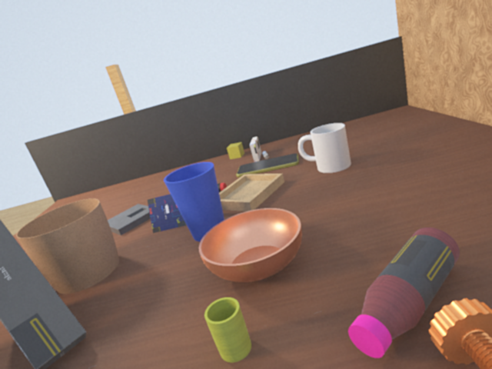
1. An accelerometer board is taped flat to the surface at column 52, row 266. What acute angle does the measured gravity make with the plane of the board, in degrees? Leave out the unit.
5
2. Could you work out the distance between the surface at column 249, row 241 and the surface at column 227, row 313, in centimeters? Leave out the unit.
16.2
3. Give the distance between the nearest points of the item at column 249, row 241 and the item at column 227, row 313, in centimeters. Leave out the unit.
4.9
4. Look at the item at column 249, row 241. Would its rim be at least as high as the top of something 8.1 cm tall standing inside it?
No.
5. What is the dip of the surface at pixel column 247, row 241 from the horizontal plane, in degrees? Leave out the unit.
38
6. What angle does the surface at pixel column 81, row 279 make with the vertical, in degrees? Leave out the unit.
9
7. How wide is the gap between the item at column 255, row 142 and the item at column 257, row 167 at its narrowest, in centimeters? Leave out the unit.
2.4
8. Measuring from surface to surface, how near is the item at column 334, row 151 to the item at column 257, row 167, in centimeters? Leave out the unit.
3.7
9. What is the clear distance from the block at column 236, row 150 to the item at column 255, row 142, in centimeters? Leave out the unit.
4.7
